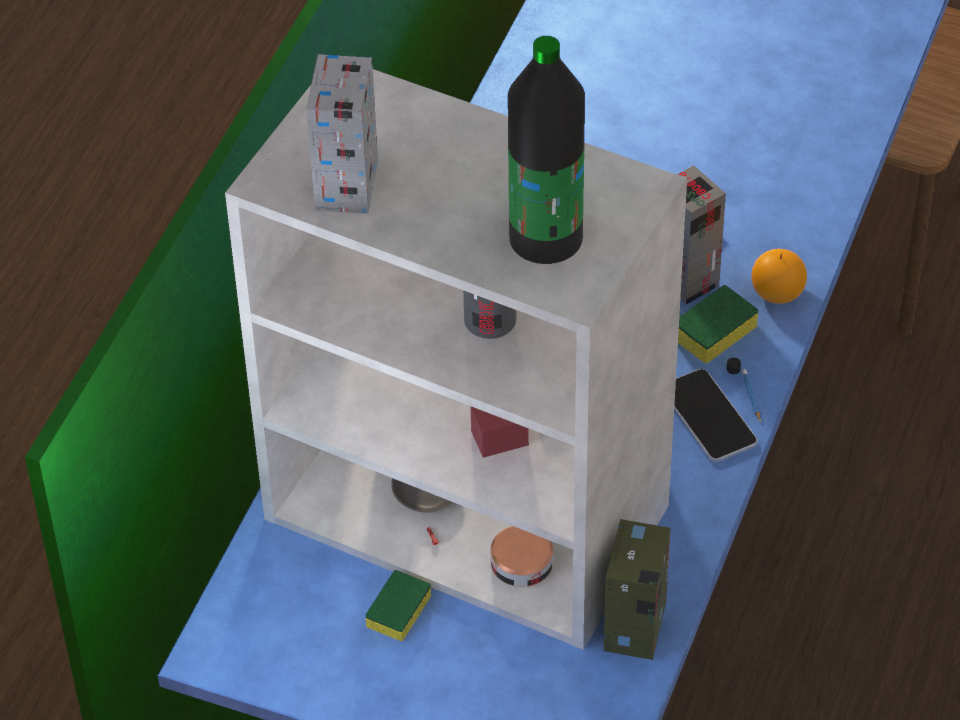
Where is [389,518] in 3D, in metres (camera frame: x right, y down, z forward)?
(-0.125, 0.219, 3.881)

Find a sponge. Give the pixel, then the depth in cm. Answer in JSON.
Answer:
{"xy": [716, 323], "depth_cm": 407.9}

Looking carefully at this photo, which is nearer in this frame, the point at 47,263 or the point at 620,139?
the point at 620,139

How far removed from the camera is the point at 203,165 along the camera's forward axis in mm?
5645

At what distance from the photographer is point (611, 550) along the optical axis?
370.7 centimetres

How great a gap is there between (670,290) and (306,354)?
54.6cm

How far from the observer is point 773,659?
4.837m

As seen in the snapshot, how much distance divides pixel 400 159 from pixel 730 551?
68.33 inches

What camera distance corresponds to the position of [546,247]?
3.309 metres

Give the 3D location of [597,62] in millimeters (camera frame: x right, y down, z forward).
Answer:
(188, -476, 4500)

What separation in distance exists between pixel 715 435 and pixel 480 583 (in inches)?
16.67

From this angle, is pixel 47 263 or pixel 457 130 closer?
pixel 457 130

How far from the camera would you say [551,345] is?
3.526 metres

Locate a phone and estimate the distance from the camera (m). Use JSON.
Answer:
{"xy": [711, 417], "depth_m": 4.002}

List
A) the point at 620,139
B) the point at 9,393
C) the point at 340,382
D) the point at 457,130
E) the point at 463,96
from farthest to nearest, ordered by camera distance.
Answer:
the point at 9,393 > the point at 463,96 > the point at 620,139 > the point at 340,382 > the point at 457,130

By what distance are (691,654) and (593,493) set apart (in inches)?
54.31

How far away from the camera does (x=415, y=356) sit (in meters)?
3.517

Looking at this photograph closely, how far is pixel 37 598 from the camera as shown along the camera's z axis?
4.947 m

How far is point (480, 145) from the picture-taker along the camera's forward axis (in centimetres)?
346.3
